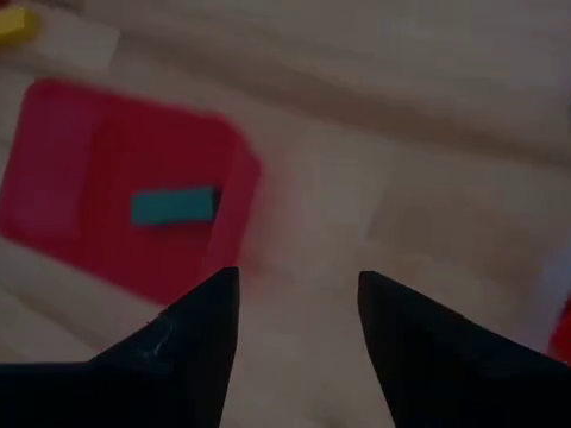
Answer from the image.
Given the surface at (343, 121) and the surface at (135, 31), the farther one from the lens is the surface at (135, 31).
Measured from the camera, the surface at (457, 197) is 26.2 cm away.
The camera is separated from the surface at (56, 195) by 32.3 cm.
